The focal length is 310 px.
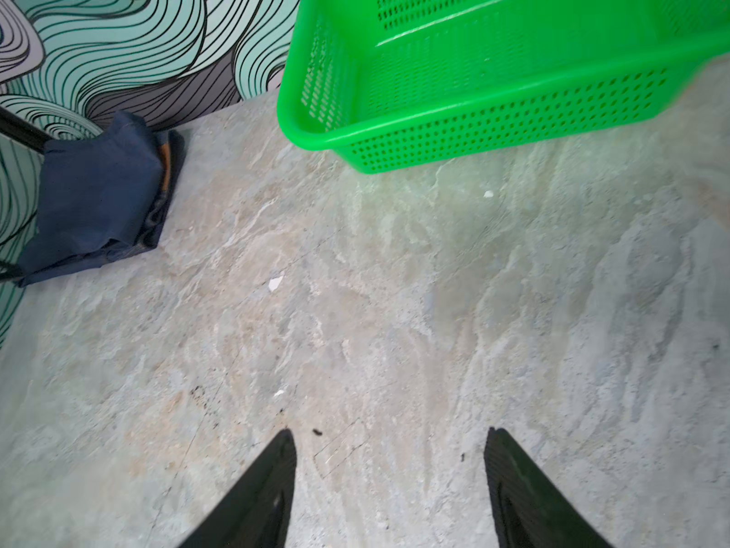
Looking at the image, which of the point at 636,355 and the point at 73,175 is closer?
the point at 636,355

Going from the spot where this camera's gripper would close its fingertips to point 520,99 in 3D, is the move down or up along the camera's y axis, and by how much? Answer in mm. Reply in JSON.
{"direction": "up", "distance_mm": 160}

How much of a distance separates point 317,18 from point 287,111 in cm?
13.6

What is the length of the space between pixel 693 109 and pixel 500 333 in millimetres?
238

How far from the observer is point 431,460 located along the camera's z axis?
0.24m

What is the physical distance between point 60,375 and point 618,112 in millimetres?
720

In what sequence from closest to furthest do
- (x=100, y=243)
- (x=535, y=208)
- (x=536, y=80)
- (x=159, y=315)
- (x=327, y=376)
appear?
(x=536, y=80)
(x=535, y=208)
(x=327, y=376)
(x=159, y=315)
(x=100, y=243)

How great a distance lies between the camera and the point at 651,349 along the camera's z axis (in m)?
0.20

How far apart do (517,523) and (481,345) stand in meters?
0.19

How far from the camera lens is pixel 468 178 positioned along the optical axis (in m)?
0.30

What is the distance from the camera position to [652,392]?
19.1 centimetres

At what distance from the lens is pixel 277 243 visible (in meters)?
0.38

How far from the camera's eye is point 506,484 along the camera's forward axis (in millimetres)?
70

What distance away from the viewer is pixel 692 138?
0.23 meters

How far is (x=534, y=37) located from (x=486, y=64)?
53 mm

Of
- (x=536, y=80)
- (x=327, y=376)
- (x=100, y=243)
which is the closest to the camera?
(x=536, y=80)

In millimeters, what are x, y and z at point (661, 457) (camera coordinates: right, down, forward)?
(187, 108, 180)

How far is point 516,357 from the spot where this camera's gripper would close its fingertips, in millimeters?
178

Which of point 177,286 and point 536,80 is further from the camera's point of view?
point 177,286

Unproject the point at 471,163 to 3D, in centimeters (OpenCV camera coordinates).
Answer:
(11.0, -10.5, 30.3)

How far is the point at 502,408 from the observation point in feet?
0.74

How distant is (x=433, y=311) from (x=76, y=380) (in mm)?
499

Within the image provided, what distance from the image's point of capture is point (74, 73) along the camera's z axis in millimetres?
543

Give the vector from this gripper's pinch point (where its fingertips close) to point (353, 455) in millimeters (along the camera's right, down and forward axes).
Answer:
(-15, 94, 168)

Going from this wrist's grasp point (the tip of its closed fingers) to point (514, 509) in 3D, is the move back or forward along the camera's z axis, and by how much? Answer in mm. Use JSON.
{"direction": "back", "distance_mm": 29}

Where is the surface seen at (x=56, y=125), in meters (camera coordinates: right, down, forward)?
(-0.600, -0.272, 0.651)

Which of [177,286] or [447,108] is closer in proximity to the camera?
[447,108]
